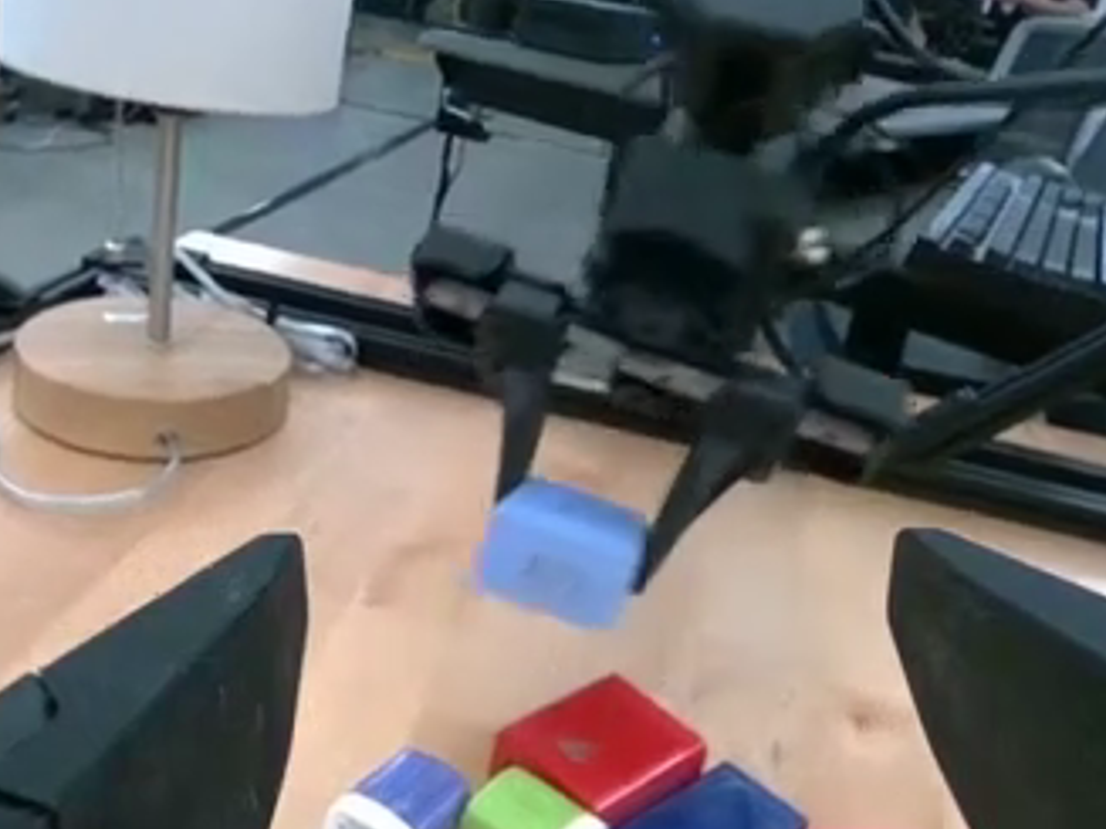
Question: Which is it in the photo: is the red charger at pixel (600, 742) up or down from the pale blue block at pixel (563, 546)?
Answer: Down

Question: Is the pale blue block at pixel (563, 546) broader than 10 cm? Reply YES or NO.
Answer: NO

